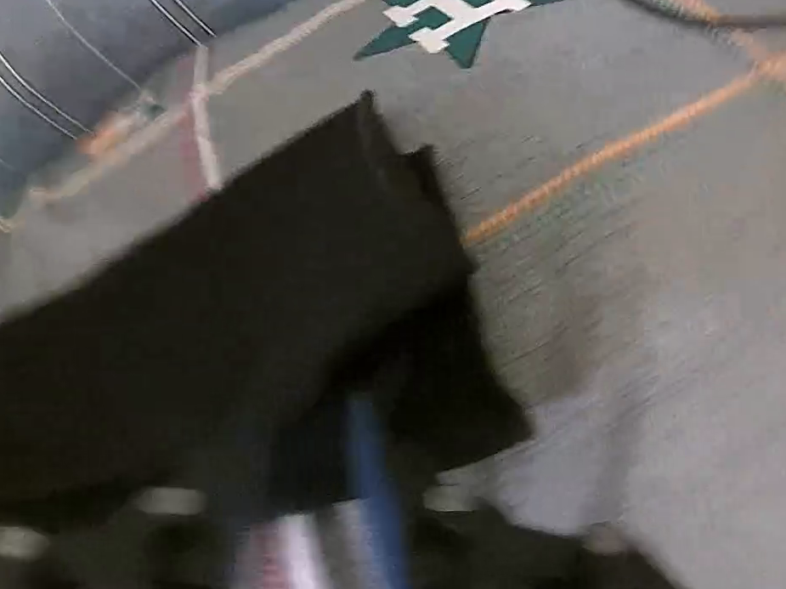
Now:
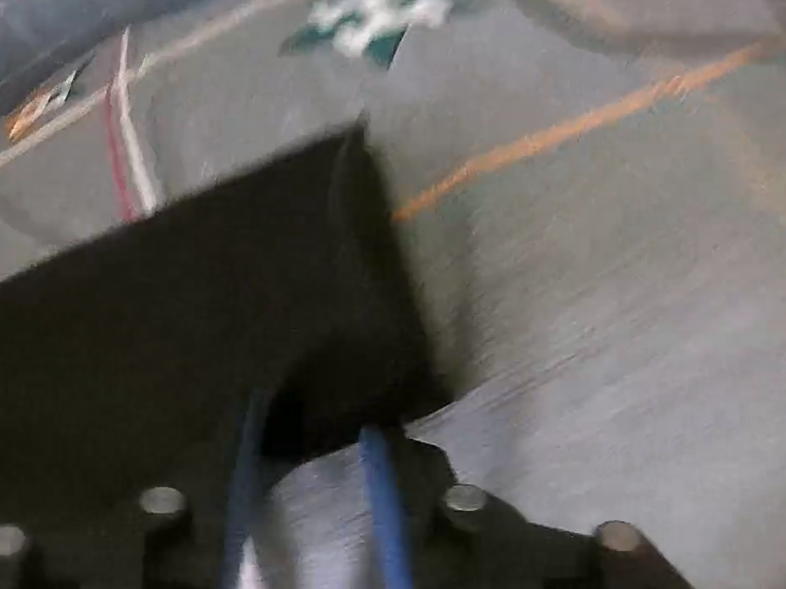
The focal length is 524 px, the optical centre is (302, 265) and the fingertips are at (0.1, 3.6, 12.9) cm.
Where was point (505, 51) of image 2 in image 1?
[587, 47]
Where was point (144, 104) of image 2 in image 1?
[221, 120]
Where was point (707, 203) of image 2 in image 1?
out of view
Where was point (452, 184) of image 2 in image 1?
[541, 194]
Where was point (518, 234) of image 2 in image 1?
[614, 246]
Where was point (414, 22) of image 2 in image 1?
[492, 21]
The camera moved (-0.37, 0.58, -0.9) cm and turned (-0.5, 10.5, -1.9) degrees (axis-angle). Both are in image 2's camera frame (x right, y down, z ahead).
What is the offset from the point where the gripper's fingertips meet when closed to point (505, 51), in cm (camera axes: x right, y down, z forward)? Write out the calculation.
In image 1: (587, 47)
Lens distortion: too large to triangulate
Depth by eye: about 20.7 cm
Right of the camera: about 9.0 cm
Down from the camera: about -9.5 cm
Offset = (right, down, depth) - fingertips = (9.0, -9.5, 20.7) - (0.1, 3.6, 12.9) = (8.9, -13.1, 7.8) cm
Between the fingers? no
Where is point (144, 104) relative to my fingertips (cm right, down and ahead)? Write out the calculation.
In image 1: (221, 120)
Lens distortion: too large to triangulate
Depth by eye: about 27.6 cm
Right of the camera: about -8.9 cm
Down from the camera: about -9.0 cm
Offset = (right, down, depth) - fingertips = (-8.9, -9.0, 27.6) - (0.1, 3.6, 12.9) = (-9.0, -12.6, 14.7) cm
Between the fingers? no
